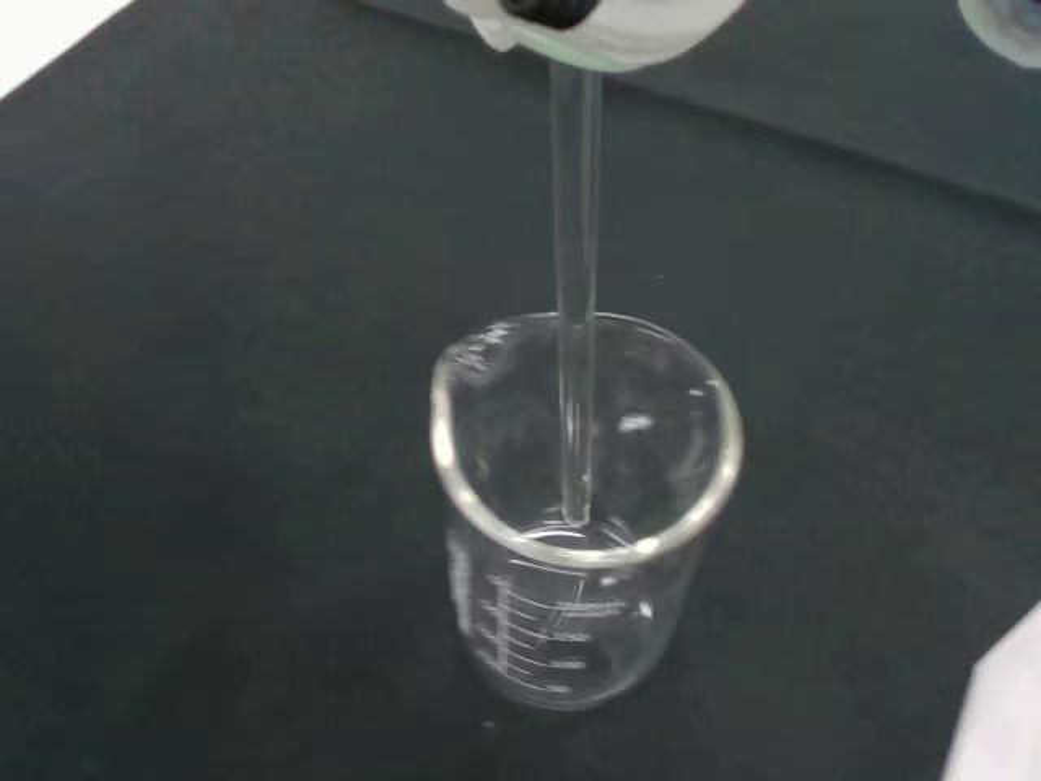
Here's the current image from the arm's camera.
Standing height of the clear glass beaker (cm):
9.8
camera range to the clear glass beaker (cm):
22.8
